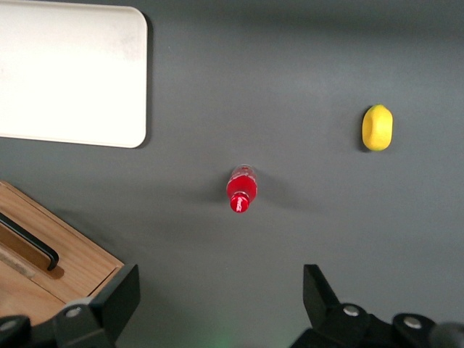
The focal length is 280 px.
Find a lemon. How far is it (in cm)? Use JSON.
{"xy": [377, 128], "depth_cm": 50.6}
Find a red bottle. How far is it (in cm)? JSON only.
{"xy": [241, 190], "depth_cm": 43.5}
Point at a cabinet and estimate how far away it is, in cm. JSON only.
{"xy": [80, 264], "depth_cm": 56.4}
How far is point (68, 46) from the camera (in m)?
0.557
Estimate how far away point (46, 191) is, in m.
0.626
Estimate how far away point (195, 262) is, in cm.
63.6
